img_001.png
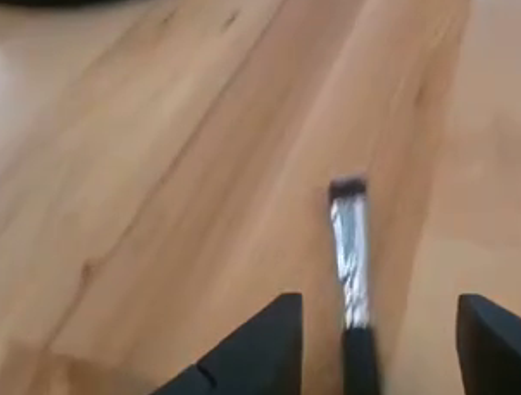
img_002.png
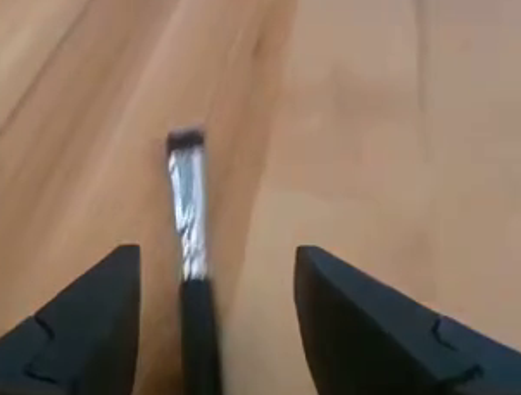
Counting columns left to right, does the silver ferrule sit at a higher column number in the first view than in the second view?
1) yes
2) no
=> 1)
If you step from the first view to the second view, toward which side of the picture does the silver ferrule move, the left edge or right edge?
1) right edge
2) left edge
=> 2)
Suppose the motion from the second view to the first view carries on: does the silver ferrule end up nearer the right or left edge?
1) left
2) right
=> 2)
